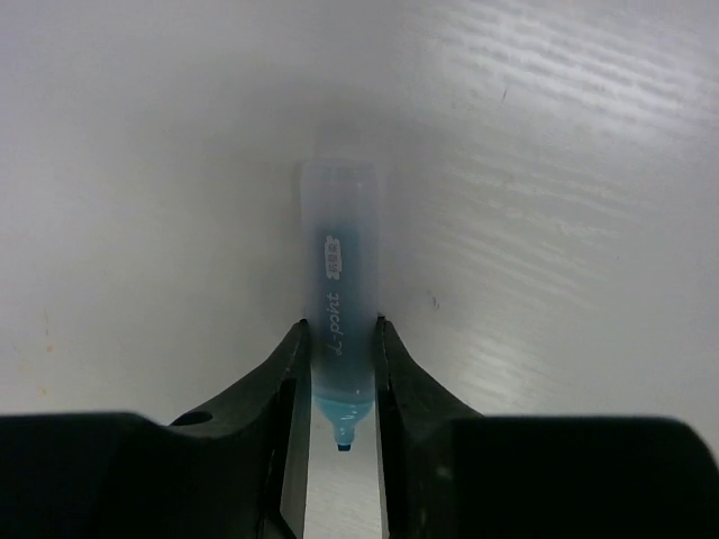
How much distance lies between the spot at pixel x=373, y=395 and the blue stick at x=337, y=294, point to point?
Options: 0.041 m | 0.024 m | 0.070 m
0.041 m
What depth does the camera see the blue stick at x=337, y=294 at?
Options: 0.376 m | 0.134 m | 0.225 m
0.134 m
How far is the spot at pixel x=290, y=268 away from the spot at pixel x=306, y=339?
Options: 0.031 m | 0.008 m | 0.004 m | 0.016 m
0.031 m
From where the camera stands, is the spot at pixel x=373, y=395 or the spot at pixel x=402, y=113 closer?
Options: the spot at pixel x=402, y=113 | the spot at pixel x=373, y=395
the spot at pixel x=402, y=113
How far is the spot at pixel x=290, y=268 from where the picture was taken?
Options: 0.149 m | 0.278 m | 0.518 m
0.149 m
What's the depth to the spot at pixel x=245, y=131?
Options: 0.200 m | 0.135 m
0.135 m
Do you think the spot at pixel x=306, y=339 or the spot at pixel x=175, y=396 is closer to the camera?
Options: the spot at pixel x=306, y=339 | the spot at pixel x=175, y=396
the spot at pixel x=306, y=339
Camera distance of the spot at pixel x=607, y=398?
Options: 0.106 m | 0.217 m | 0.152 m
0.152 m
